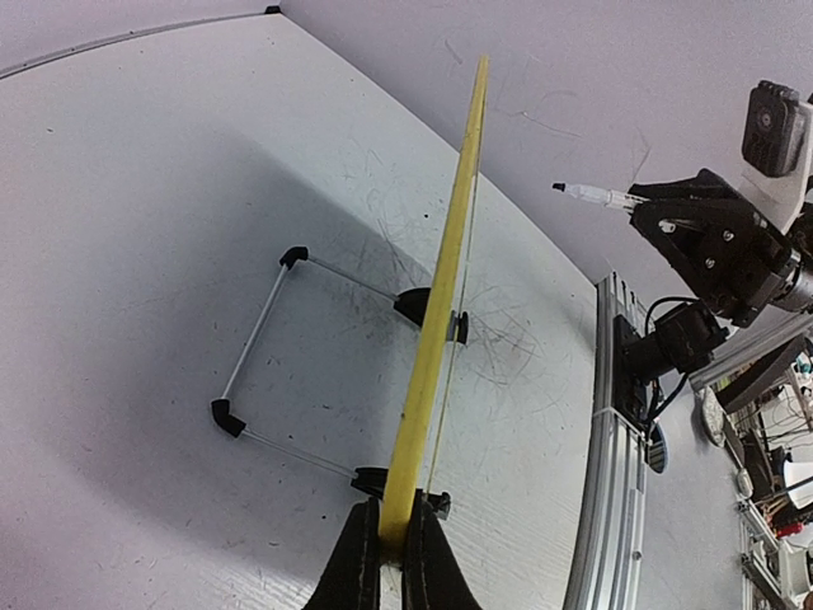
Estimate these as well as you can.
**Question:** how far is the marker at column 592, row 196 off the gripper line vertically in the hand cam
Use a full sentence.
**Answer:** In the end effector frame, the vertical misalignment between the approach axis and the marker at column 592, row 196 is 1.7 inches up.

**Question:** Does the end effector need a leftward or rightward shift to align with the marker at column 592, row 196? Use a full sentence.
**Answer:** In this image, the marker at column 592, row 196 sits on the gripper's right.

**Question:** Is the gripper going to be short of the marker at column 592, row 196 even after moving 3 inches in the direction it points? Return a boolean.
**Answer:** true

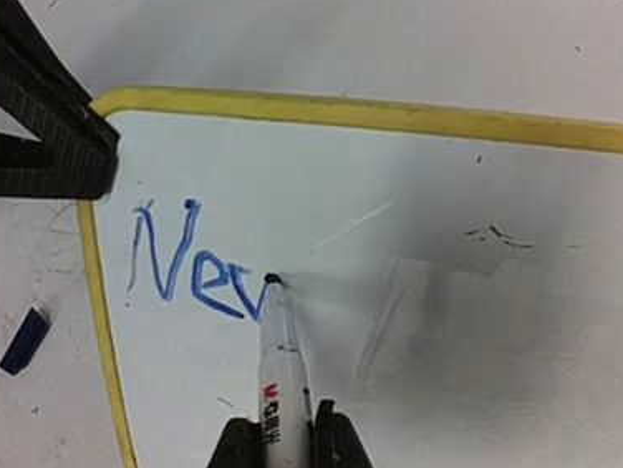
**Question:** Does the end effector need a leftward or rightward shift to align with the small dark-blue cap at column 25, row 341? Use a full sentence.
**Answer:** In this image, the small dark-blue cap at column 25, row 341 sits on the gripper's left.

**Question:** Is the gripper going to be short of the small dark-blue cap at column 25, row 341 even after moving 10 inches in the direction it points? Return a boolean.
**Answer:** false

